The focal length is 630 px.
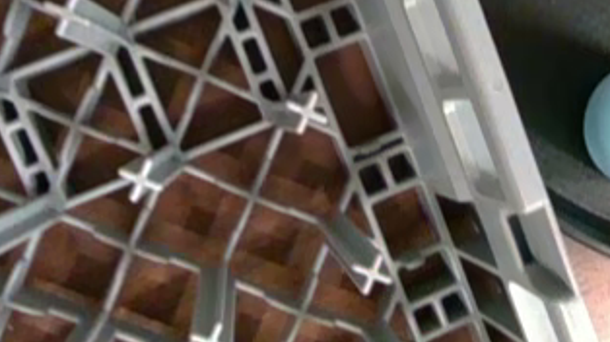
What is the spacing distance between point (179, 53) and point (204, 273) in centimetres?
9.3

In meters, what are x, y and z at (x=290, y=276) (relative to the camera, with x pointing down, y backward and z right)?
(0.047, -0.283, -0.006)

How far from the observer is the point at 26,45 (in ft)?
0.854

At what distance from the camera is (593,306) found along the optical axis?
30.5 cm

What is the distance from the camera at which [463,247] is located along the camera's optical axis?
27.5 centimetres

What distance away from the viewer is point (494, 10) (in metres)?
0.282

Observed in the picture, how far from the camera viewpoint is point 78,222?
0.263 m

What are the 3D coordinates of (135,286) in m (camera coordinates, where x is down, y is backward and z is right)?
(0.050, -0.278, -0.074)

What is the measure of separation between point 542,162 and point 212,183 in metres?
0.152

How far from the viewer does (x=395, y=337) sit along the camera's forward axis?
0.924ft

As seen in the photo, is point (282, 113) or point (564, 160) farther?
point (564, 160)

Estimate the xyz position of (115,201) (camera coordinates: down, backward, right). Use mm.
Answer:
(13, -271, -80)

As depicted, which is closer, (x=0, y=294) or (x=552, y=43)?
(x=0, y=294)

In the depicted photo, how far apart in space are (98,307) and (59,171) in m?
0.061

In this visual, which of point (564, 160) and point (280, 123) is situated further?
point (564, 160)

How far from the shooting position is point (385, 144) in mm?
274

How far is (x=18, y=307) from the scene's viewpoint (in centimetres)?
25.9

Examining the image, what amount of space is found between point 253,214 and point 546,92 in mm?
146

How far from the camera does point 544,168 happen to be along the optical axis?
0.291 metres

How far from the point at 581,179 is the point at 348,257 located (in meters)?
0.124

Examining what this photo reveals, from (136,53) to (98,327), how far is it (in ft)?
0.366
